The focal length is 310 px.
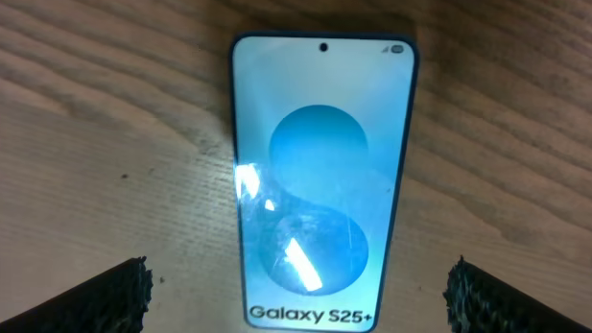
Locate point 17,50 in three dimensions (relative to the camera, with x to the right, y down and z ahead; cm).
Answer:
(-11.8, -4.9, 13.4)

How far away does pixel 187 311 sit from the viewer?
18.5 centimetres

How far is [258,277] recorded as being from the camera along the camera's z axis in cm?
16.4

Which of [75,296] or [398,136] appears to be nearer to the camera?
[75,296]

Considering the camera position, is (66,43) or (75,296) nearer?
(75,296)

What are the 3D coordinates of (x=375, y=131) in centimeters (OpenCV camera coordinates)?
(3.4, -1.5, 13.2)

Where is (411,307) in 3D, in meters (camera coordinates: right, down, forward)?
(0.067, 0.082, 0.179)

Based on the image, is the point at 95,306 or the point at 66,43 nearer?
the point at 95,306

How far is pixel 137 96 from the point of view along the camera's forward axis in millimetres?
139

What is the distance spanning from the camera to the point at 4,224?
6.55 inches

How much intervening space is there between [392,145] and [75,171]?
152 mm

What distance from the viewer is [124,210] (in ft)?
0.528

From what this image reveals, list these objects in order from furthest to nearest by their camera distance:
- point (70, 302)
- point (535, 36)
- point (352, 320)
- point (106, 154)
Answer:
point (352, 320) → point (106, 154) → point (535, 36) → point (70, 302)

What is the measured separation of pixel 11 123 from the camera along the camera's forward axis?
0.478 feet

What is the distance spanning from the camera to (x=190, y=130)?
0.472 feet

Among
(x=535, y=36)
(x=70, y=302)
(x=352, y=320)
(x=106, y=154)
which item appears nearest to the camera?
(x=70, y=302)

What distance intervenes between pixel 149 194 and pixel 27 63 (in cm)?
7.5

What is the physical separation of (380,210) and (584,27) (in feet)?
0.365

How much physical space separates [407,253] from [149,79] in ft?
0.502

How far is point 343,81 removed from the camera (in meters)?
0.125

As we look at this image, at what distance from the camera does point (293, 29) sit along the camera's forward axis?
0.417 ft

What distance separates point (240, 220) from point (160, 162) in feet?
0.155

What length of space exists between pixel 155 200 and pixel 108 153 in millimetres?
31
